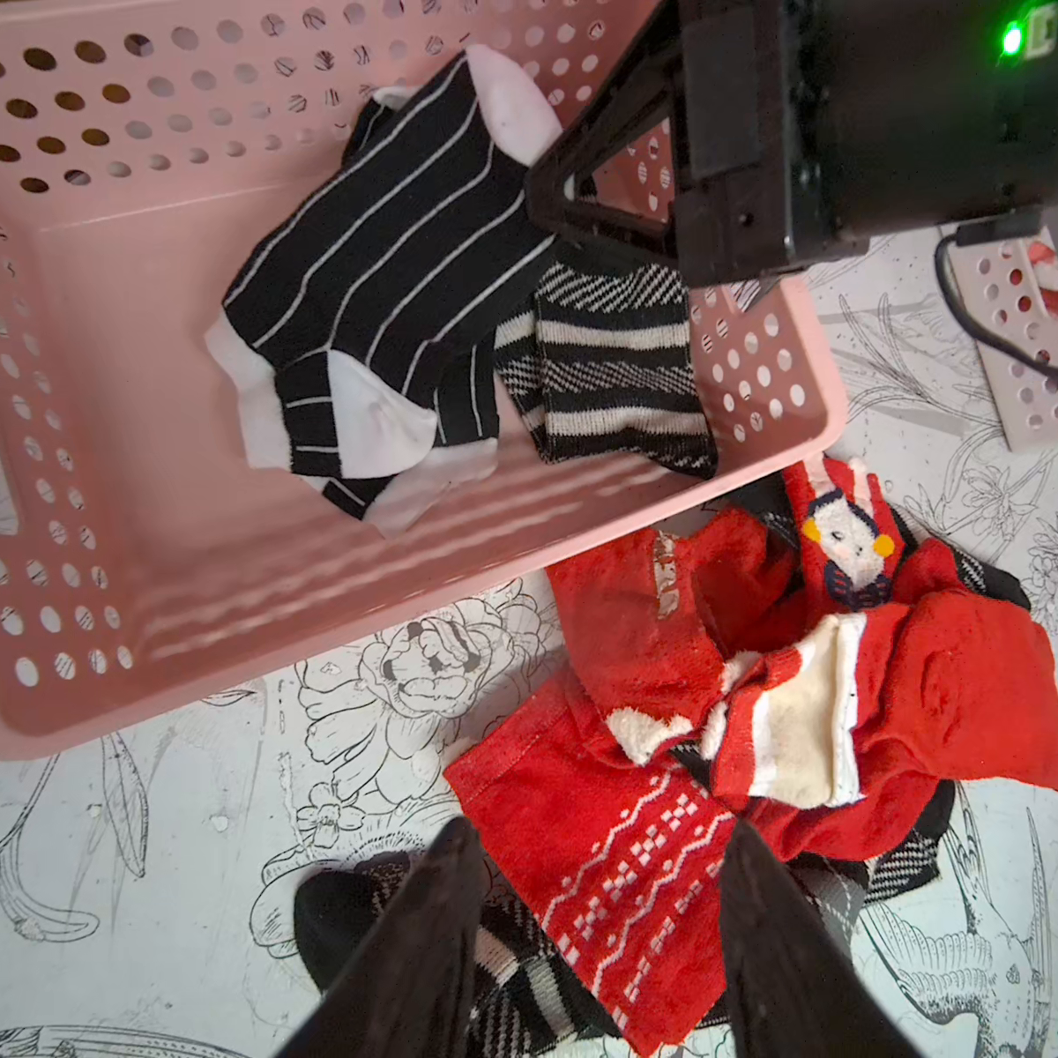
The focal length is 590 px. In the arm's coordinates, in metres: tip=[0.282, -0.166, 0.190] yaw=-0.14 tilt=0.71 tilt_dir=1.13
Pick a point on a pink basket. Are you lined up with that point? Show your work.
Pink basket: at (82, 148)
Spot straight below the gripper: (511, 727)
Offset right in the image ~ -0.171 m
Offset up in the image ~ 0.206 m
Image right, in the arm's axes = (cos(yaw), sin(yaw)) = (cos(-0.14), sin(-0.14)) = (0.990, -0.140)
Image up, in the arm's axes = (-sin(yaw), cos(yaw)) = (0.140, 0.990)
Move = offset right * image right + offset up * image up = -0.171 * (0.990, -0.140) + 0.206 * (0.140, 0.990) = (-0.140, 0.228) m
Target = tip + move = (0.282, -0.166) + (-0.140, 0.228) = (0.142, 0.062) m
Length of the move = sqrt((-0.140)**2 + 0.228**2) = 0.268 m
Lined up (within 0.02 m)? 0.268 >= 0.02, so no
